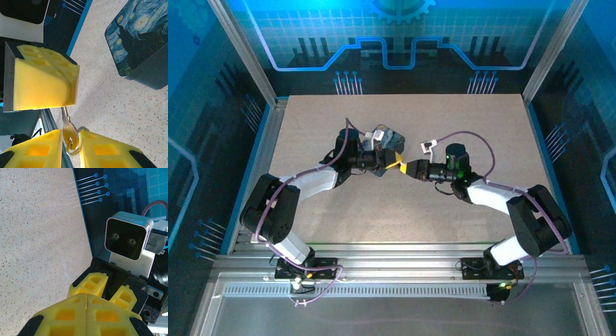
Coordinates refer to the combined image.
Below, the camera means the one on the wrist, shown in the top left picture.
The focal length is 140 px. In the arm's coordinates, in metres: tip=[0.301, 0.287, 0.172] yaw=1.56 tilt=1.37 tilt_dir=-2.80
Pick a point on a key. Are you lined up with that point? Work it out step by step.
Key: pixel (68, 130)
Spot straight below the gripper: (70, 136)
Gap right in the image ≈ 0.006 m
Gap up in the image ≈ 0.001 m
Image right, in the arm's axes = (cos(yaw), sin(yaw)) = (cos(1.56), sin(1.56)) = (0.011, 1.000)
Image up, in the arm's axes = (-sin(yaw), cos(yaw)) = (-1.000, 0.011)
Move = gap right * image right + gap up * image up = 0.006 * (0.011, 1.000) + 0.001 * (-1.000, 0.011) = (-0.001, 0.006) m
Goal = tip + move = (0.301, 0.287) + (-0.001, 0.006) = (0.300, 0.293) m
Length of the move = sqrt((-0.001)^2 + 0.006^2) = 0.006 m
Lined up (within 0.02 m)? 0.006 < 0.02, so yes
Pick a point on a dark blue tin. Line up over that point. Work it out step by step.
Dark blue tin: pixel (141, 45)
Spot straight below the gripper: (70, 136)
Gap right in the image ≈ 0.040 m
Gap up in the image ≈ 0.119 m
Image right, in the arm's axes = (cos(yaw), sin(yaw)) = (cos(1.56), sin(1.56)) = (0.011, 1.000)
Image up, in the arm's axes = (-sin(yaw), cos(yaw)) = (-1.000, 0.011)
Move = gap right * image right + gap up * image up = 0.040 * (0.011, 1.000) + 0.119 * (-1.000, 0.011) = (-0.119, 0.041) m
Goal = tip + move = (0.301, 0.287) + (-0.119, 0.041) = (0.182, 0.328) m
Length of the move = sqrt((-0.119)^2 + 0.041^2) = 0.126 m
Lined up already (within 0.02 m)? 0.126 >= 0.02, so no
